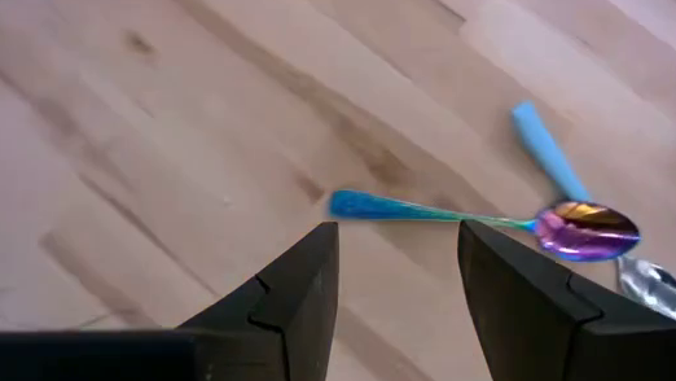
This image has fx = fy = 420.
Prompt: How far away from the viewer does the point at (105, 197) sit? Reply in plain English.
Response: From the lens, the point at (105, 197) is about 10.6 inches away.

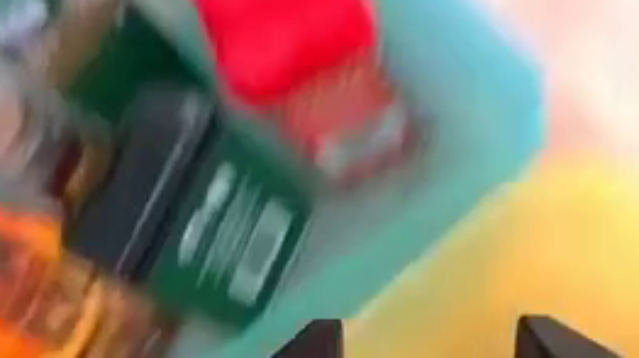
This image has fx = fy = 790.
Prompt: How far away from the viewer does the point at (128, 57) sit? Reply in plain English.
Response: From the lens, the point at (128, 57) is about 10.9 inches away.

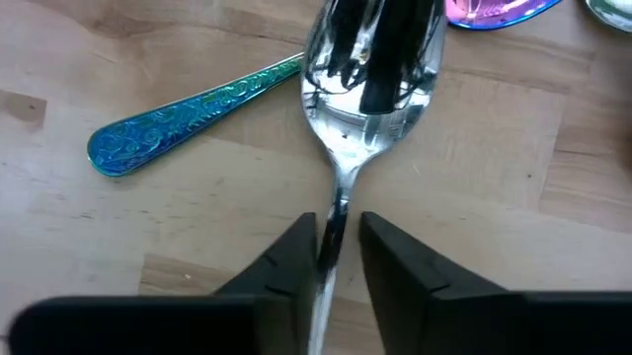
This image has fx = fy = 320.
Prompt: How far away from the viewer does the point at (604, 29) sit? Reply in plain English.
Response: From the lens, the point at (604, 29) is about 4.3 inches away.

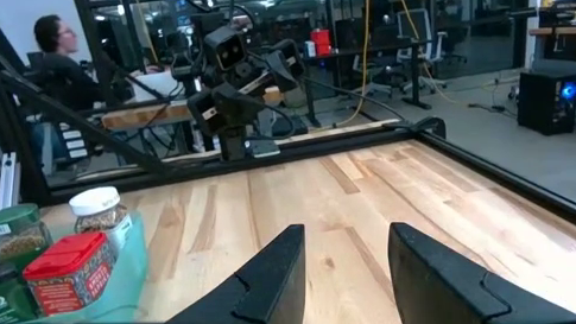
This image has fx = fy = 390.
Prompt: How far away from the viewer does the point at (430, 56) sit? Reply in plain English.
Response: From the lens, the point at (430, 56) is about 181.8 inches away.

